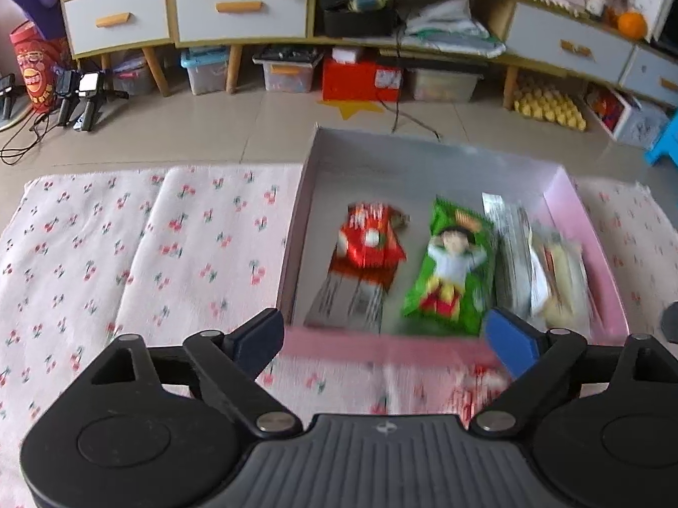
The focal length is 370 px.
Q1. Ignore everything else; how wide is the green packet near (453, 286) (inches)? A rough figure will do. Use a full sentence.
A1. From the image, the width of the green packet near (453, 286) is estimated at 2in.

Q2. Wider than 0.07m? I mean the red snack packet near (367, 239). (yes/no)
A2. no

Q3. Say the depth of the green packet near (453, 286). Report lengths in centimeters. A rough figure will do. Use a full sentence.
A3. Looking through the camera, the green packet near (453, 286) is about 23cm away.

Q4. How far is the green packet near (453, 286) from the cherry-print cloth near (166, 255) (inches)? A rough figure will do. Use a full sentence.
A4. The segment joining the green packet near (453, 286) and the cherry-print cloth near (166, 255) has a length of 9in.

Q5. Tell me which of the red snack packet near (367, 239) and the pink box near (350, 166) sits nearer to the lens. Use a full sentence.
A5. In the depth comparison of the red snack packet near (367, 239) and the pink box near (350, 166), the closer one is the red snack packet.

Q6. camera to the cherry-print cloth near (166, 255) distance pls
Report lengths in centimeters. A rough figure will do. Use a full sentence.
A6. The distance from the camera to the cherry-print cloth near (166, 255) is 26cm.

